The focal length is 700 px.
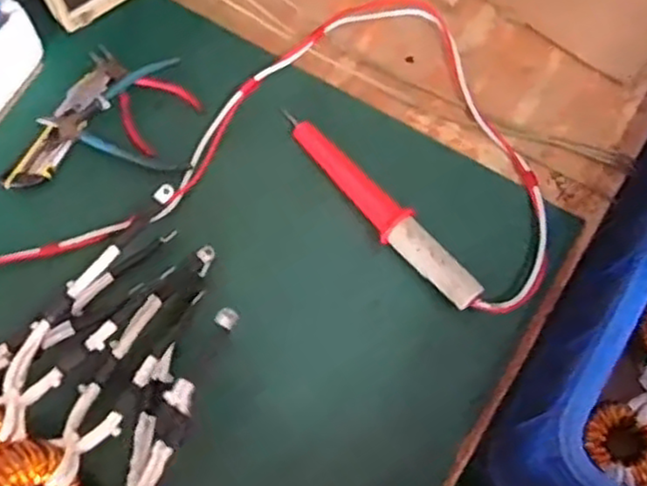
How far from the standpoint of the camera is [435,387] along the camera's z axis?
634mm

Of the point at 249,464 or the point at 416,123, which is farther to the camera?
the point at 416,123

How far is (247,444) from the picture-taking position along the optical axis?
616 mm

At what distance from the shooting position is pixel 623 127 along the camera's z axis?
2.512 ft

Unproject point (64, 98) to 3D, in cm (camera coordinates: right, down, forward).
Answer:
(-26.5, -14.7, 71.6)

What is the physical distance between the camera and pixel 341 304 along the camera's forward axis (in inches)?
26.29

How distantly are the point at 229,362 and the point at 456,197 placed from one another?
27.7 centimetres

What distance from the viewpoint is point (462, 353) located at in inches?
25.24

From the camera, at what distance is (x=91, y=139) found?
27.18 inches

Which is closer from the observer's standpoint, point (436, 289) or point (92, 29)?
point (436, 289)

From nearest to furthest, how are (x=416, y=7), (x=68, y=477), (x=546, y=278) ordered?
(x=68, y=477), (x=546, y=278), (x=416, y=7)

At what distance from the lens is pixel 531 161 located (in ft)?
2.396

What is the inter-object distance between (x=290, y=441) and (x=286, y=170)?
0.268 meters

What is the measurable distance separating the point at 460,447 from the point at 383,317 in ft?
0.448

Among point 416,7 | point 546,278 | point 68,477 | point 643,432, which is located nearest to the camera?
point 68,477

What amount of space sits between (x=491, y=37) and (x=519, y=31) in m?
0.030

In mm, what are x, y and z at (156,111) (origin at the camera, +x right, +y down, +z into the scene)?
(-169, -132, 712)

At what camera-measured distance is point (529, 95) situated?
759mm

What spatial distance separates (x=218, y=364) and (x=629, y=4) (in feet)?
1.863

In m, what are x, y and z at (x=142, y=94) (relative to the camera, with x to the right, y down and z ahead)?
(-0.184, -0.149, 0.716)

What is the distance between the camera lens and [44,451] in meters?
0.530

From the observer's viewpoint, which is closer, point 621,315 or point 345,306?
point 621,315

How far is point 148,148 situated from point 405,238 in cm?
26.8
